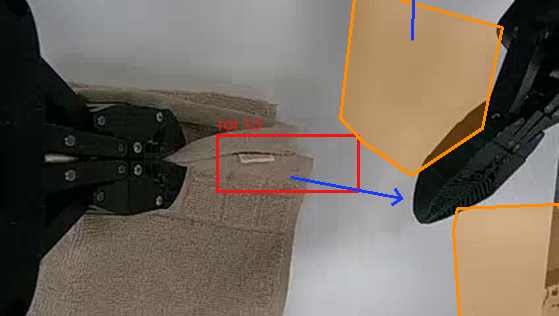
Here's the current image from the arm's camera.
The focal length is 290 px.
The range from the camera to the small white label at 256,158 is 23.2 cm.
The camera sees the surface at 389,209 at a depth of 33.0 cm.
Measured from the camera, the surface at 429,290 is 37.3 cm away.
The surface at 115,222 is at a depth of 21.2 cm.
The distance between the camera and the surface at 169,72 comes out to 22.9 cm.
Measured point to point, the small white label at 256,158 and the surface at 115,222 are 11.6 cm apart.
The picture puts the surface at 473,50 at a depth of 34.2 cm.
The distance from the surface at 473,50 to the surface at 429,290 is 30.8 cm.
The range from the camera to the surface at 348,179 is 30.3 cm.
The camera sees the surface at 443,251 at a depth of 37.3 cm.
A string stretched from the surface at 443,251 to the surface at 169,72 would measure 38.6 cm.
